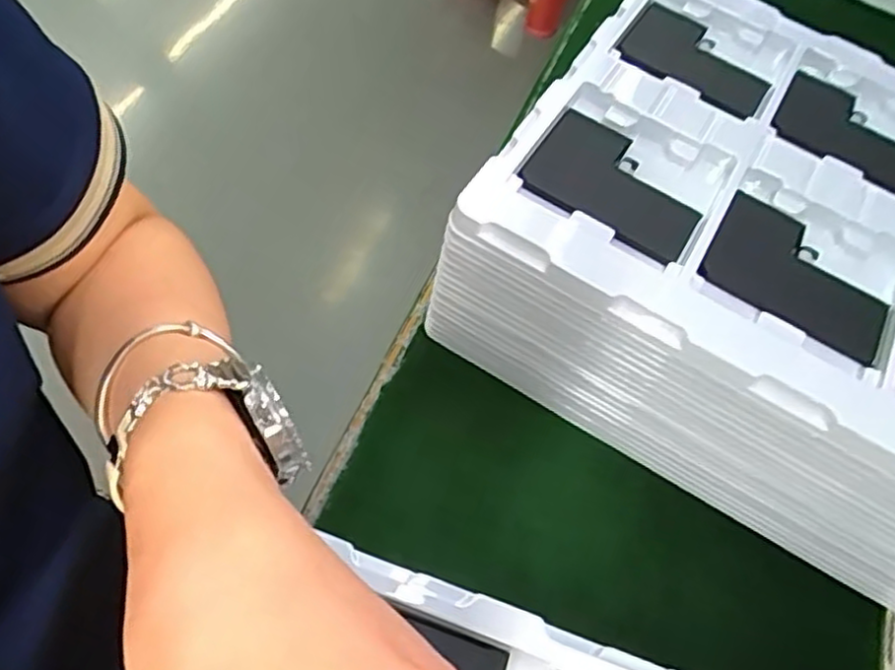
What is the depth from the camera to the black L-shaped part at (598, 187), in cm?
36.6
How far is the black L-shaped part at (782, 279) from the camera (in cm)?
35.1
